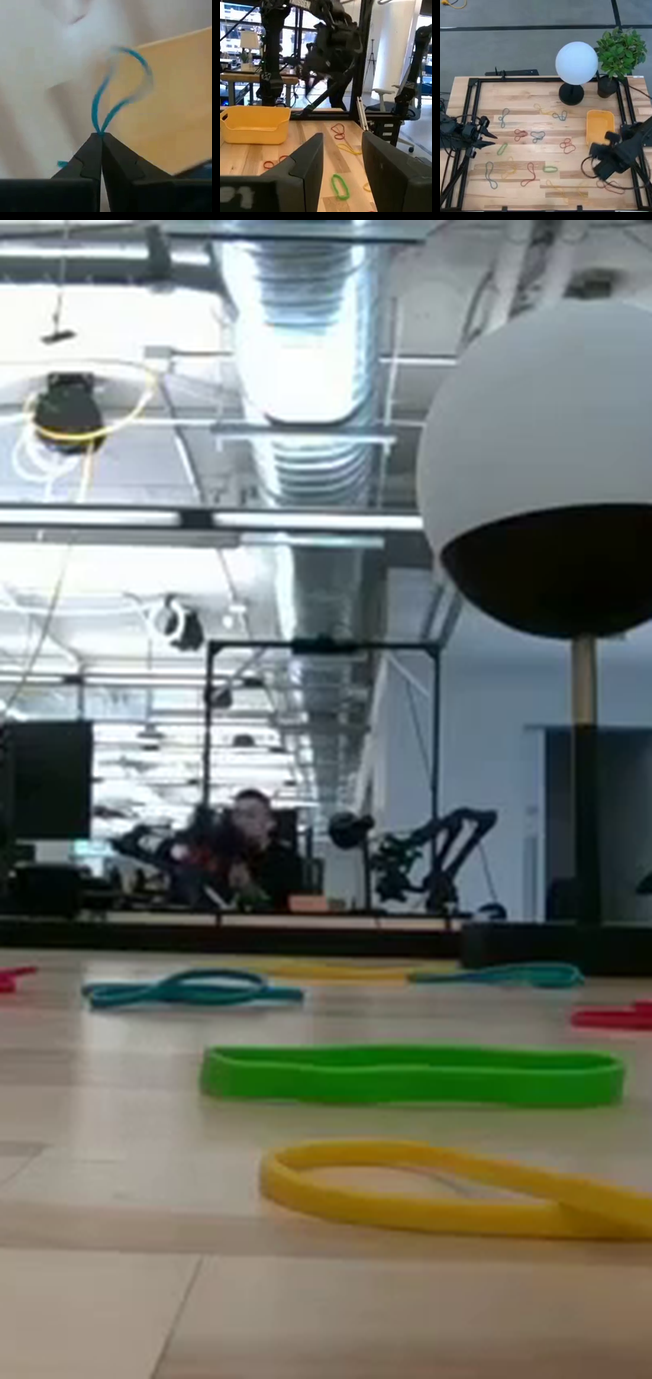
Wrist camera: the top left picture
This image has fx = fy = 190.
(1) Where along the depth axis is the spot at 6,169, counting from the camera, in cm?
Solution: 23.3 centimetres
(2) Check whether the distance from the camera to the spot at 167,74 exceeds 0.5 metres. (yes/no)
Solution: no
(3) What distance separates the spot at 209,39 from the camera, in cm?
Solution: 32.0 centimetres
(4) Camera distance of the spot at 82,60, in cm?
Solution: 25.3 centimetres
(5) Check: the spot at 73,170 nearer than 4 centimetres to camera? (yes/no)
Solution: no
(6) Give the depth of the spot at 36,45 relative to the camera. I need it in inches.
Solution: 9.0 inches
